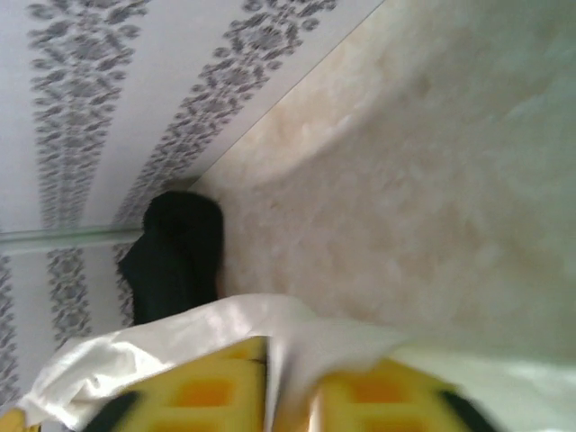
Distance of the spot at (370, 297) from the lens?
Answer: 32.0 centimeters
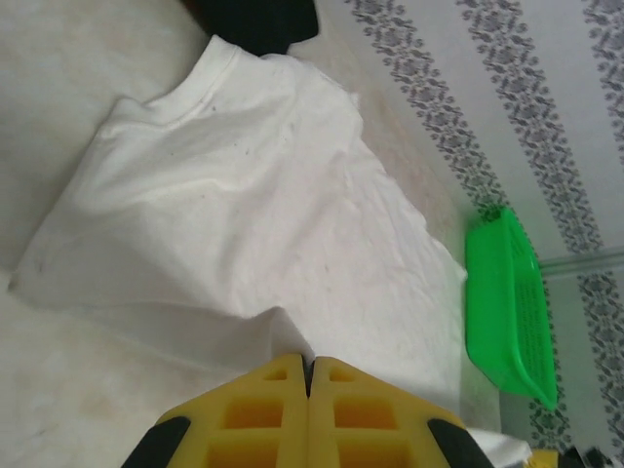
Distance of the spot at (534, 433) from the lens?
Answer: 78.5 centimeters
